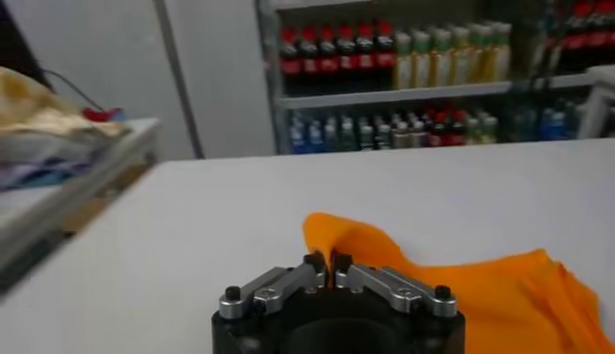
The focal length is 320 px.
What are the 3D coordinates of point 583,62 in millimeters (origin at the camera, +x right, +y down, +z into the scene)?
(1037, -450, 1182)

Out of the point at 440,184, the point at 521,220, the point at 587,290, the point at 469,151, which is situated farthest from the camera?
the point at 469,151

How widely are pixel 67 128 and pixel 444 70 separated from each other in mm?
1201

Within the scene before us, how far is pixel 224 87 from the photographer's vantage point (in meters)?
1.862

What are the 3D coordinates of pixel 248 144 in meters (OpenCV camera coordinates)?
(-0.381, -0.239, 2.037)

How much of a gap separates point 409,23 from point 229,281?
1437mm

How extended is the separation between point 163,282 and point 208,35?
5.520 feet

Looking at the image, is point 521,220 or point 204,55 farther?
point 204,55

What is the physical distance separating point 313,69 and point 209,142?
3.525ft

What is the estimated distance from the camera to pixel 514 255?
34.8 cm

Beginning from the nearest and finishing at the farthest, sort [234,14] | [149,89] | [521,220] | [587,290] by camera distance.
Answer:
[587,290], [521,220], [234,14], [149,89]

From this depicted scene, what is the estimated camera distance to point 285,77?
126.2 centimetres

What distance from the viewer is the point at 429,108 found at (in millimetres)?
1348

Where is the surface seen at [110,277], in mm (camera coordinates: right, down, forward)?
(-239, 115, 381)

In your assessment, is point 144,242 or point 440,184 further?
point 440,184

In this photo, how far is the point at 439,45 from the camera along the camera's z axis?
1.176m

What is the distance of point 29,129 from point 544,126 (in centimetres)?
166.7

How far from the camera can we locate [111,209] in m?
0.521

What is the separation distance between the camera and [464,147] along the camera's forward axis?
1.934 ft

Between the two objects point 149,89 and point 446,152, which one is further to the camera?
point 149,89

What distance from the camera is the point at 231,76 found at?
1.828 metres

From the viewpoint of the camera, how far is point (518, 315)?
0.912 feet

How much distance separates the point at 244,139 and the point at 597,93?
1.675m
